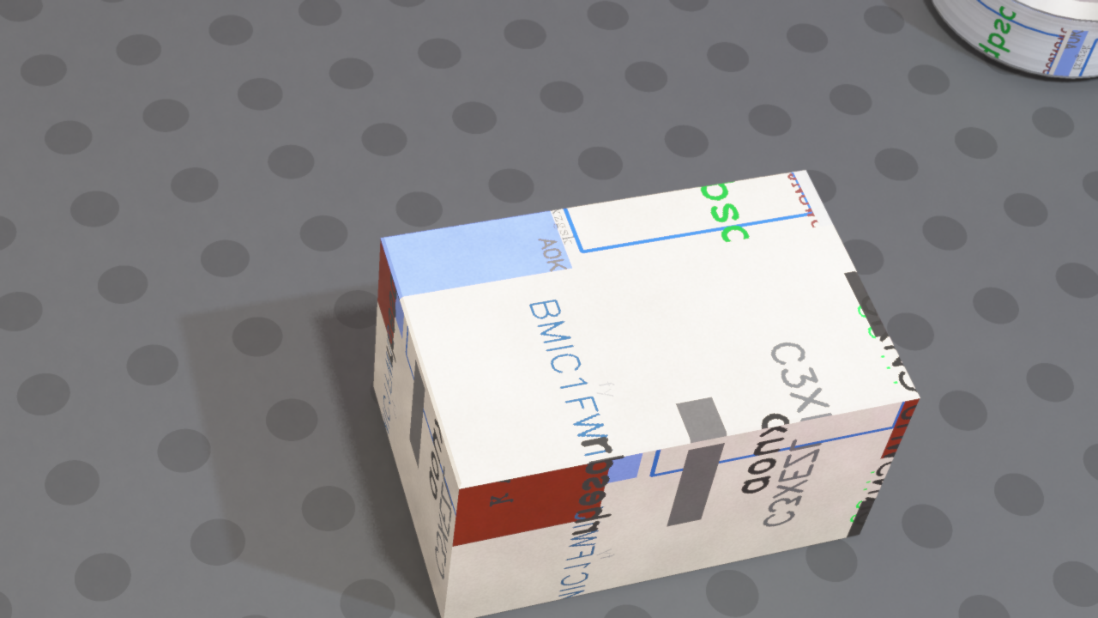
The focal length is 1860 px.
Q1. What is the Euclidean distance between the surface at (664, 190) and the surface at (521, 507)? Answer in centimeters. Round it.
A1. 17 cm

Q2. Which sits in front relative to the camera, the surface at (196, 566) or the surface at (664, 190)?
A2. The surface at (196, 566)

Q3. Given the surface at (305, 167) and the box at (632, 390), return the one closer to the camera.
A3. The box at (632, 390)

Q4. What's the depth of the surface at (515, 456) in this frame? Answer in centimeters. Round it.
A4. 44 cm

